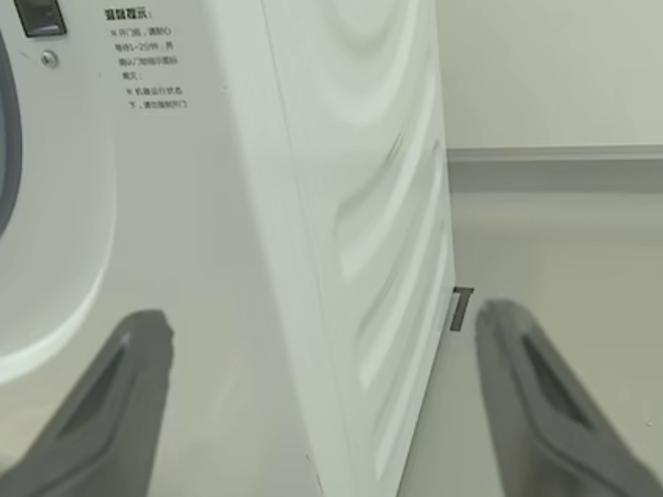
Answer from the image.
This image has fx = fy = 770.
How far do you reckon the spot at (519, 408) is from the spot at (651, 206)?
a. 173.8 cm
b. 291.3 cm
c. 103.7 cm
c.
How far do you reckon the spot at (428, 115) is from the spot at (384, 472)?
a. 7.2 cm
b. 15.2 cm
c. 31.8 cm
c.
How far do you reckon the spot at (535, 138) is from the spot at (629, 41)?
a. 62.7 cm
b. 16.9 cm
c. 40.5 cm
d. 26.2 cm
b.
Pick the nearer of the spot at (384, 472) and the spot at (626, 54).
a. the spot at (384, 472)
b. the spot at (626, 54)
a.
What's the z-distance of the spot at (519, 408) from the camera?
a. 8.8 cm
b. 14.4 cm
a.
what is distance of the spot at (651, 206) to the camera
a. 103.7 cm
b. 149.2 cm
a.
